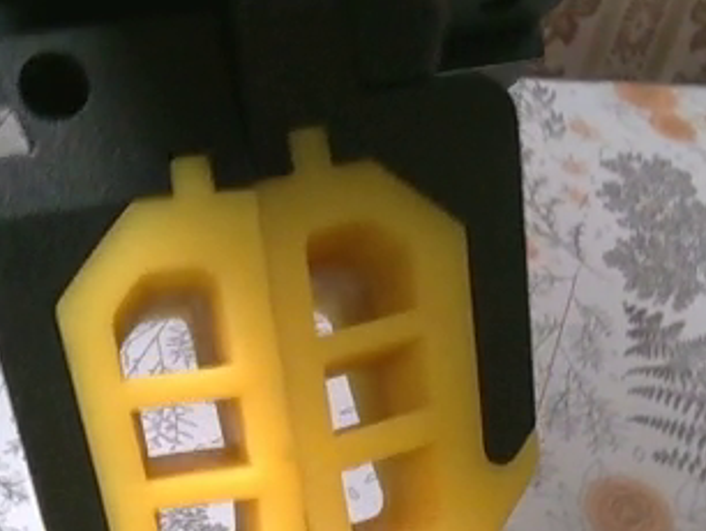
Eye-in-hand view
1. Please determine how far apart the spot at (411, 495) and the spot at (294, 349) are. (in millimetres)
23 millimeters
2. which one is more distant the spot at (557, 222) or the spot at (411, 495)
The spot at (557, 222)
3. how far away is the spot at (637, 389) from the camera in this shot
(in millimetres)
453 millimeters
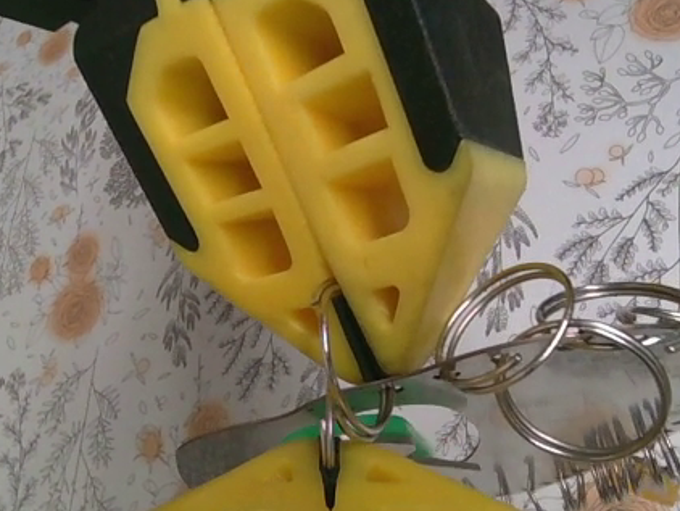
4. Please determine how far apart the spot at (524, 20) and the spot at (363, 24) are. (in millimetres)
333 millimeters
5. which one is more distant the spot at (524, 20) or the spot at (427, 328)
The spot at (524, 20)
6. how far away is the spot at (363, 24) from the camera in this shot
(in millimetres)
77 millimeters
